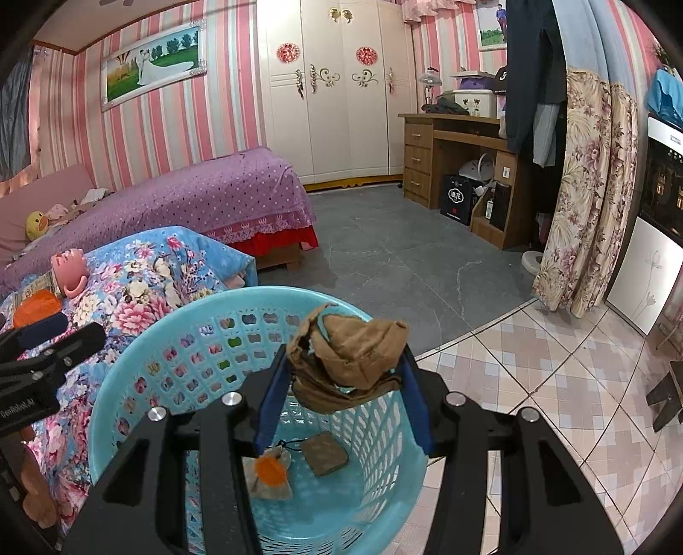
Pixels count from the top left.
Prompt: does the camera sit more than 1.4 metres from the point at (553, 317)
Response: Nope.

Prompt: In this image, which is closer: the point at (278, 272) or the point at (285, 131)?
Response: The point at (278, 272).

Prompt: If you stretched a string from the point at (173, 290) straight to the point at (317, 124), how long would it be?
Response: 2.29 metres.

Prompt: Which lies at a shorter distance from the camera: the point at (375, 307) or the point at (173, 290)?
Response: The point at (173, 290).

Prompt: Say whether the point at (458, 69) is located less than 0.7 metres from the camera that shot this.
Response: Nope.

Prompt: Report the depth value at the point at (317, 124).
Response: 2.11 metres.

